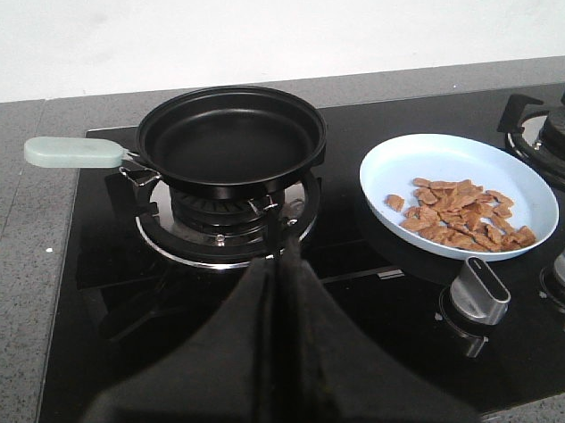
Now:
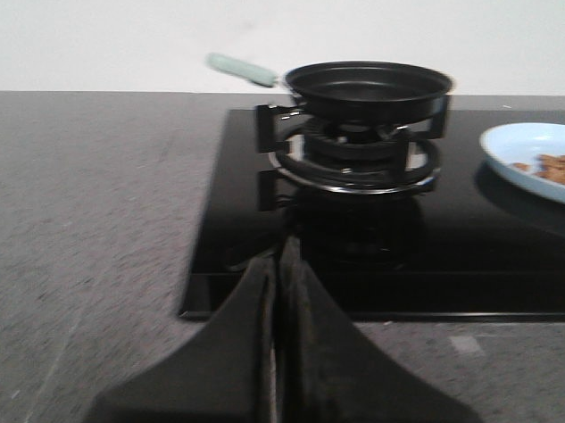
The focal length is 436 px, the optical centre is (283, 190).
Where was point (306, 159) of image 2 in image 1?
[175, 221]
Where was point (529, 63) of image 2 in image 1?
[411, 39]
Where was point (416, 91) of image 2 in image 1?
[290, 125]
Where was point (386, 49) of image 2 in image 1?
[264, 35]
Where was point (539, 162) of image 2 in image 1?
[415, 190]
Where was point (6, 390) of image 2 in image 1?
out of view
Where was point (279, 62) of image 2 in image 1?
[144, 56]
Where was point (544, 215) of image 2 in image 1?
[415, 268]
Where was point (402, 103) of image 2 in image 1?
[266, 183]
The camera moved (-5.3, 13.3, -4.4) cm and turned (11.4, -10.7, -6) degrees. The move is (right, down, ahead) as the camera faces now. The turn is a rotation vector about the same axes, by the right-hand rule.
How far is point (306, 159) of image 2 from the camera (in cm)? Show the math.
Same point in image 1: (175, 221)
Lens distortion: small
With the camera's turn undone = (175, 221) rotated by (-11.4, 10.7, 6) degrees = (249, 301)
Disparity in y = 301 − 159 = 142 px
Pixels from centre = 301 − 190 = 111 px
Depth = (focal length × move down − pixels from centre × move ahead) / disparity = (436 × 13.3 − 111 × (-4.4)) / 142 = (5798.8 − (-488.4)) / 142 = 6287.2 / 142 = 44.3 cm
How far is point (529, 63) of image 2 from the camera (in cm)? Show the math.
Same point in image 1: (411, 39)
Lens distortion: small
With the camera's turn undone = (411, 39) rotated by (-11.4, 10.7, 6) degrees = (509, 142)
Disparity in y = 142 − 63 = 79 px
Pixels from centre = 142 − 190 = -48 px
Depth = (focal length × move down − pixels from centre × move ahead) / disparity = (436 × 13.3 − (-48) × (-4.4)) / 79 = (5798.8 − 211.2) / 79 = 5587.6 / 79 = 70.7 cm
